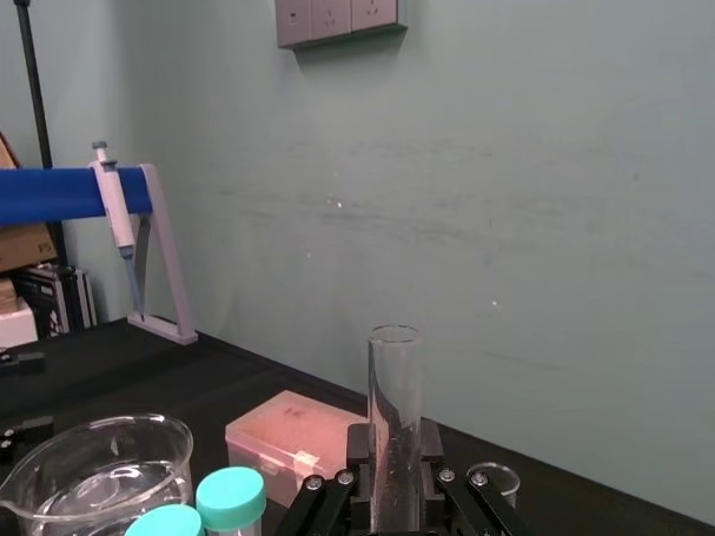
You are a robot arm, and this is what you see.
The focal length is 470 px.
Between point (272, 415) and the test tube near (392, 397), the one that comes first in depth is the test tube near (392, 397).
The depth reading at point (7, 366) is 38.4 cm.
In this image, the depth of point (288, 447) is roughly 38.3 cm.
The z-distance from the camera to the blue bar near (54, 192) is 60.4 cm.
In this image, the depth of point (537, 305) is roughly 70.5 cm.
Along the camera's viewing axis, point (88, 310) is 162.6 cm out.
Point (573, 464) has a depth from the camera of 71.8 cm.
